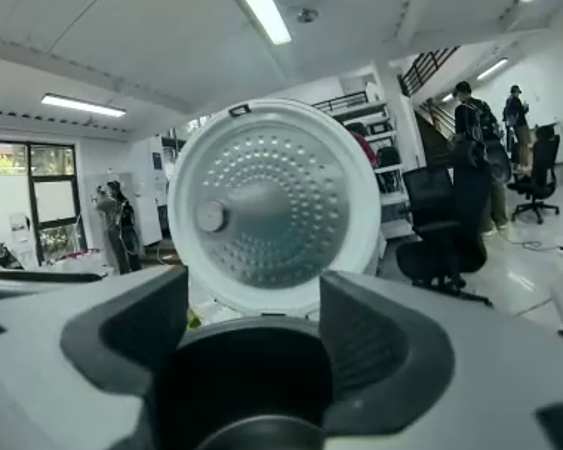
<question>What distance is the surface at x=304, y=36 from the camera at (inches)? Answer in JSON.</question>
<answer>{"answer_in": 85.2}</answer>
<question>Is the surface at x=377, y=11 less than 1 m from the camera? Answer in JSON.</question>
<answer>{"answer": false}</answer>
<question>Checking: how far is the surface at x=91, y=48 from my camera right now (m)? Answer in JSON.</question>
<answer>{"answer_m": 1.303}</answer>
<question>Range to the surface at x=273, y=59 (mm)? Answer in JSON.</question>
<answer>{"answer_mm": 2477}</answer>
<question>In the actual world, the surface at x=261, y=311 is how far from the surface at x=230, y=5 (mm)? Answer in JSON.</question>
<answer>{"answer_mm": 2386}</answer>
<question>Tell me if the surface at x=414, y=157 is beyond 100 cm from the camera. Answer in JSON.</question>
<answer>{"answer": true}</answer>
